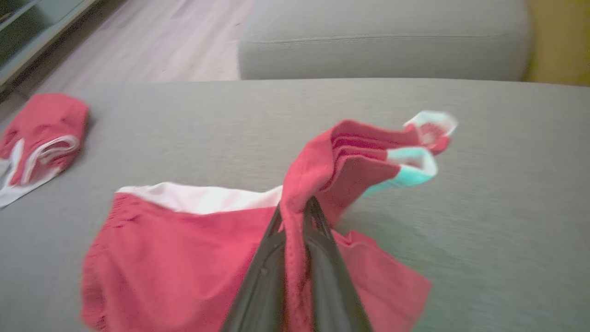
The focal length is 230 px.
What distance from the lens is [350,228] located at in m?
0.189

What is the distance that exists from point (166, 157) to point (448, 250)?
0.306 meters

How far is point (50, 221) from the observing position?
0.274 m

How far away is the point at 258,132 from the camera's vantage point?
26.5 centimetres

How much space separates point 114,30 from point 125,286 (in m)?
2.224

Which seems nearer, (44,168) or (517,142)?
(517,142)

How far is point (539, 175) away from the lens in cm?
18.2

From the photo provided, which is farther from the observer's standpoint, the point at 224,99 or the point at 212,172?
the point at 224,99

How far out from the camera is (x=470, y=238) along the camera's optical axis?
169mm

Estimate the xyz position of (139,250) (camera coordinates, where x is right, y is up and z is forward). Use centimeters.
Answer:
(-12.8, -5.5, 18.5)

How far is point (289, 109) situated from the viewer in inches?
10.91

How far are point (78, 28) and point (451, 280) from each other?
2.787 meters

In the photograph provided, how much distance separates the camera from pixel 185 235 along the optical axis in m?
0.193

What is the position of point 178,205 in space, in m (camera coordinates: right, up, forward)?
(-0.111, -0.021, 0.215)

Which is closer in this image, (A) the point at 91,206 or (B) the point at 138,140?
(A) the point at 91,206

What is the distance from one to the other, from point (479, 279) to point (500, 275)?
15 millimetres

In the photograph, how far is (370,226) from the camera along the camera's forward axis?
0.187 meters

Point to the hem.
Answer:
(322, 152)
